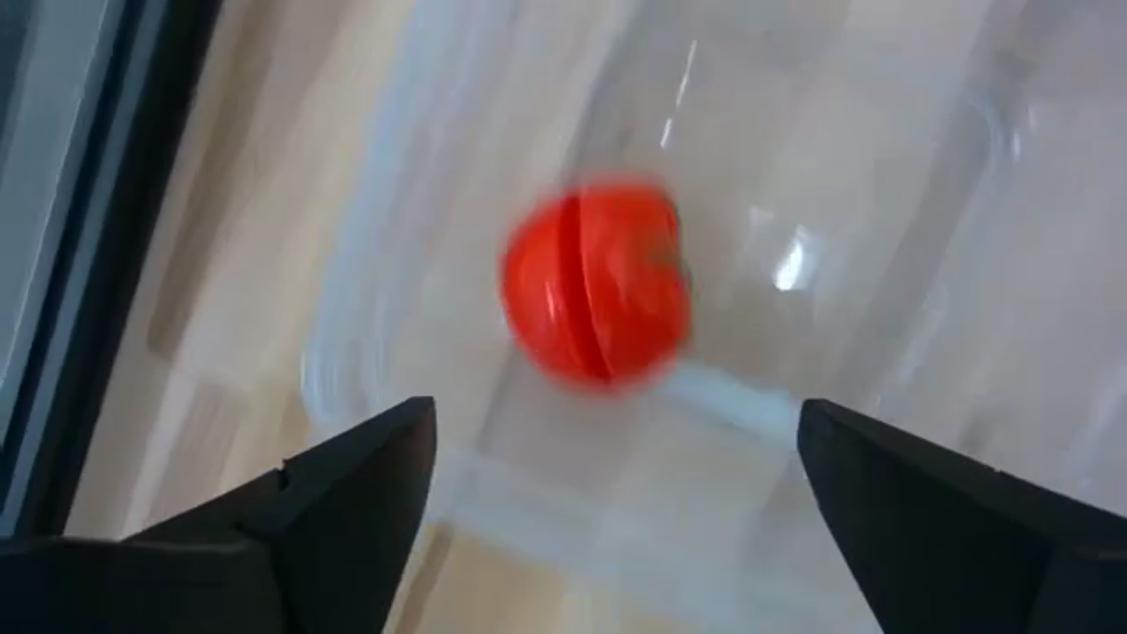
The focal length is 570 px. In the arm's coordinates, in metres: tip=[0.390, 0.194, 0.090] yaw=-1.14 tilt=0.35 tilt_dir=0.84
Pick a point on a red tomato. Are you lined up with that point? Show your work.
Red tomato: pixel (596, 284)
Going straight down, the gripper lands at: (632, 383)
Gap right in the picture ≈ -0.009 m
Gap up in the picture ≈ 0.027 m
Picture right, in the arm's axes = (cos(yaw), sin(yaw)) = (cos(-1.14), sin(-1.14)) = (0.418, -0.909)
Picture up, in the arm's axes = (-sin(yaw), cos(yaw)) = (0.909, 0.418)
Move = gap right * picture right + gap up * picture up = -0.009 * (0.418, -0.909) + 0.027 * (0.909, 0.418) = (0.021, 0.019) m
Goal = tip + move = (0.390, 0.194) + (0.021, 0.019) = (0.411, 0.213) m
Length of the move = sqrt(0.021^2 + 0.019^2) = 0.028 m
Lined up (within 0.02 m)? 0.028 >= 0.02, so no
